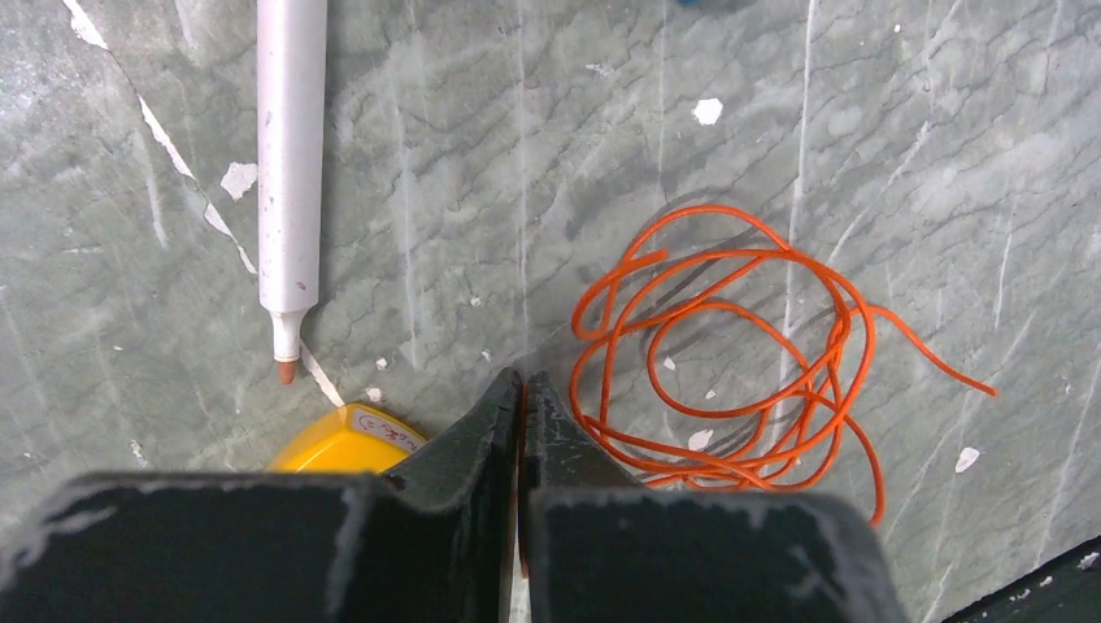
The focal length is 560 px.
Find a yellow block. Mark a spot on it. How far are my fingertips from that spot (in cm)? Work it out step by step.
Where the fingertips would meet: pixel (526, 381), depth ~ 14.9 cm
Yellow block: pixel (357, 440), depth ~ 12.8 cm
Ahead = object depth - fingertip depth = 12.8 - 14.9 = -2.1 cm
Right of the fingertips ~ -3.8 cm
Down from the fingertips ~ 1.1 cm
Total distance = sqrt(ahead**2 + right**2 + down**2) = sqrt((-2.1)**2 + (-3.8)**2 + 1.1**2) = 4.5 cm
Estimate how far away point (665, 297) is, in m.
0.154
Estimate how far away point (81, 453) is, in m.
0.135
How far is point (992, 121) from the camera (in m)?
0.158
